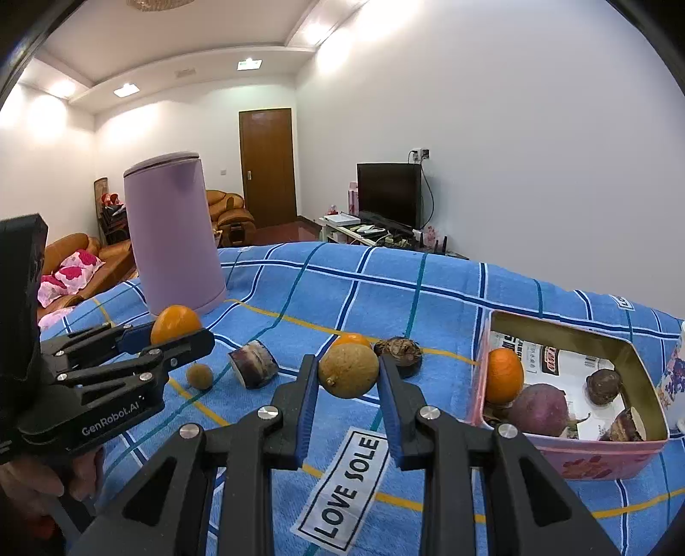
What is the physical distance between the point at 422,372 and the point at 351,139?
268.9 centimetres

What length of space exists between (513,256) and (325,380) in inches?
56.05

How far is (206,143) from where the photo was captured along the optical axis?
3210 millimetres

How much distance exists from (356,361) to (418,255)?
0.261m

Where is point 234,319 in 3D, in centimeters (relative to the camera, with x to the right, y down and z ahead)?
(-14.5, 3.1, 31.8)

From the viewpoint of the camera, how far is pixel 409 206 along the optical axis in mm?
1672

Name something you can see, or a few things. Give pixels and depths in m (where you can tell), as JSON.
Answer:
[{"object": "small brown fruit", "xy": [199, 377], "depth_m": 0.209}, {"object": "pink tin", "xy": [595, 460]}, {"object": "tan round fruit", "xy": [349, 370], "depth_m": 0.107}]

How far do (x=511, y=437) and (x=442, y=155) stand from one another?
5.789ft

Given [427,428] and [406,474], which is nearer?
[427,428]

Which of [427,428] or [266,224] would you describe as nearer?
[427,428]

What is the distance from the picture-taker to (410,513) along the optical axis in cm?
11.6

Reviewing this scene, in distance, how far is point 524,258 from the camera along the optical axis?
1124 millimetres

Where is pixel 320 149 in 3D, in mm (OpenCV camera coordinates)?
(-338, -1910, 3061)

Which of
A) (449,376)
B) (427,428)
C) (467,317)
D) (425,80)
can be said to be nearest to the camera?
(427,428)

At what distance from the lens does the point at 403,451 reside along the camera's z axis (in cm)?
6.4

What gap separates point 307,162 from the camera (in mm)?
3592

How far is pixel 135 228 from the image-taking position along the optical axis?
263 millimetres

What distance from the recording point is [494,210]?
4.017 feet
